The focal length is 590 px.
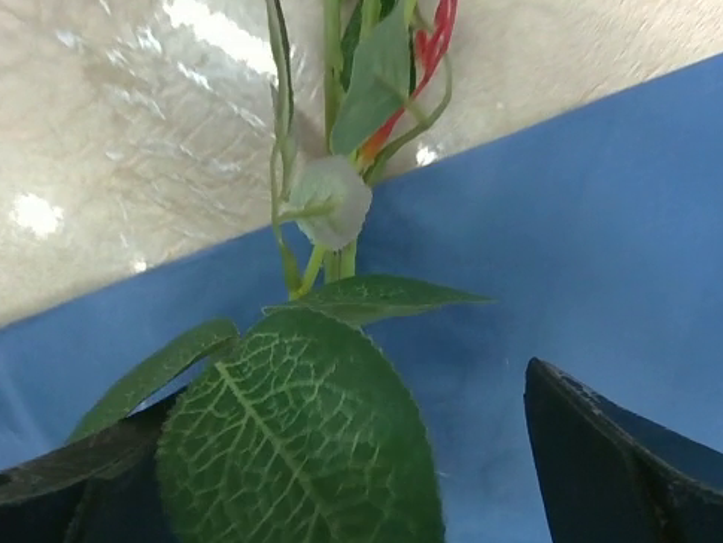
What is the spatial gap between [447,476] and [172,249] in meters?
0.107

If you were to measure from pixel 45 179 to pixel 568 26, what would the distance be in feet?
0.479

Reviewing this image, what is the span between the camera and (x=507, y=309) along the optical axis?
0.554ft

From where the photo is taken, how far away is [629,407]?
0.573 feet

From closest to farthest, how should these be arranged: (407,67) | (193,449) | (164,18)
(193,449)
(407,67)
(164,18)

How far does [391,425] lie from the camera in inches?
3.14

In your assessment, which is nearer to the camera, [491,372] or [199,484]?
[199,484]

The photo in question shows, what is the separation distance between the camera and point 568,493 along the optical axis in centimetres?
10.6

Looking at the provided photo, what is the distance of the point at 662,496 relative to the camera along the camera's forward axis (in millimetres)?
69

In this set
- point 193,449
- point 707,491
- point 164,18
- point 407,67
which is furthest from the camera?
point 164,18

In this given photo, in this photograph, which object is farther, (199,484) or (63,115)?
(63,115)

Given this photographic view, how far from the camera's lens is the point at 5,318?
0.557 feet

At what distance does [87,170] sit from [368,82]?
8.6 cm

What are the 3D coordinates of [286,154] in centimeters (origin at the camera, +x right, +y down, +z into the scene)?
(-2.0, -3.1, 16.1)

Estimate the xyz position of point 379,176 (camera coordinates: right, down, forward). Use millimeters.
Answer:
(5, -26, 162)

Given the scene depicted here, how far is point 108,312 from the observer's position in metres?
0.168

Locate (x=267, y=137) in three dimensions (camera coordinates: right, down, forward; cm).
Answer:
(-2.5, -3.6, 16.1)

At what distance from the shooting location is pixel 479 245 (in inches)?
6.51

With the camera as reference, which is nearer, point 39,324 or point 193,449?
point 193,449

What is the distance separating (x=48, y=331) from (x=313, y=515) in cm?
12.7

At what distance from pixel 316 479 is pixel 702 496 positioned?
4.6cm

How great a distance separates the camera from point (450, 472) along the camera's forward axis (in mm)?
179
